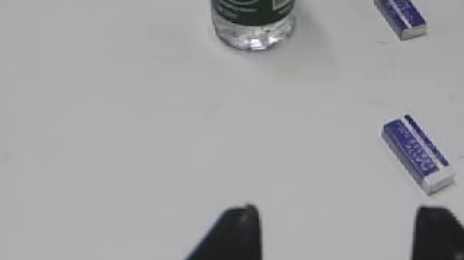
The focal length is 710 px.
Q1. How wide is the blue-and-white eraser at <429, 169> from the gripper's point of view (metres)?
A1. about 0.022 metres

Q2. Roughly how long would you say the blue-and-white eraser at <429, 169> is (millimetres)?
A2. about 50 millimetres

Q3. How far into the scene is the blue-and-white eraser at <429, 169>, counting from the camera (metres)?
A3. about 0.417 metres

